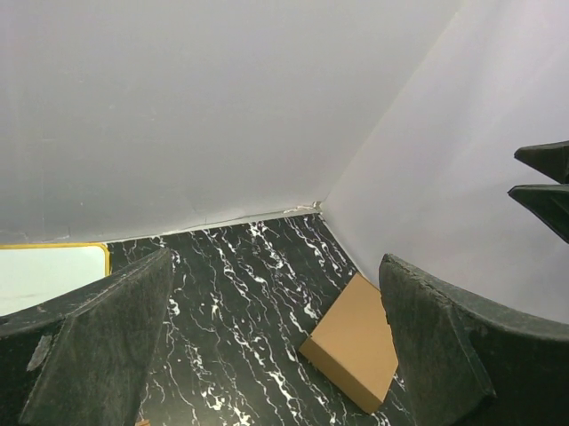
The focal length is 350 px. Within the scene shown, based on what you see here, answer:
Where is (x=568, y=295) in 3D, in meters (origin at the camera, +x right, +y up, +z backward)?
(0.566, -0.156, -0.671)

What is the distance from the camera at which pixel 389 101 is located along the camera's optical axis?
3.118 ft

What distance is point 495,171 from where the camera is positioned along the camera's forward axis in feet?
2.47

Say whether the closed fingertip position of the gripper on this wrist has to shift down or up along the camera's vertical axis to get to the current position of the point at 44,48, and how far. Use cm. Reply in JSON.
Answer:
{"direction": "up", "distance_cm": 24.2}

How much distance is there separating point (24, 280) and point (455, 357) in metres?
0.59

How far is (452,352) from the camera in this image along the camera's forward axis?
0.280ft

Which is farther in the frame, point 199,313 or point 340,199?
point 340,199

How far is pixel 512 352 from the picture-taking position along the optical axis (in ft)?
0.21

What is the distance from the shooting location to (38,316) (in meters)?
0.08

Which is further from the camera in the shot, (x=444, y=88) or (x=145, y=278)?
(x=444, y=88)

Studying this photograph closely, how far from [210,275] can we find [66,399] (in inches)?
28.23

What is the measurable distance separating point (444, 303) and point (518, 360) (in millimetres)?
28

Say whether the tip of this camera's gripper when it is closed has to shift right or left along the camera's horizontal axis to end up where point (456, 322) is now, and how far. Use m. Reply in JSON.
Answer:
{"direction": "right", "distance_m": 0.045}

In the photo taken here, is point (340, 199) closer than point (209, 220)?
No

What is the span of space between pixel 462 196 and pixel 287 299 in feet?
1.56

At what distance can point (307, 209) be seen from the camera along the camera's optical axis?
1109mm

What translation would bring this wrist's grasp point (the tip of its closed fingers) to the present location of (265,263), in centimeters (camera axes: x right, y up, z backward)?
(-3.0, -10.0, -72.3)

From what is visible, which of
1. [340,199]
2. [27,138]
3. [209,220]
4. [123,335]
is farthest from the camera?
[340,199]

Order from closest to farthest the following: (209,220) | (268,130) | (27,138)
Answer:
1. (27,138)
2. (268,130)
3. (209,220)

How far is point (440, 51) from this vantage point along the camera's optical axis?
0.83 metres

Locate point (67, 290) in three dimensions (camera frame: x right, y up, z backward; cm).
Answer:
(-32.2, -11.5, -52.6)

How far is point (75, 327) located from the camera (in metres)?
0.08

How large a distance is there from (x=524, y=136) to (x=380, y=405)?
614 mm

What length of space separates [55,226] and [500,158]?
927 mm

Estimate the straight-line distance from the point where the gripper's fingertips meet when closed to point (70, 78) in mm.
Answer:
512

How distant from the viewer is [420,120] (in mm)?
881

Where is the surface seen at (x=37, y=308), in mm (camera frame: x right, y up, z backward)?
(-60, -23, -86)
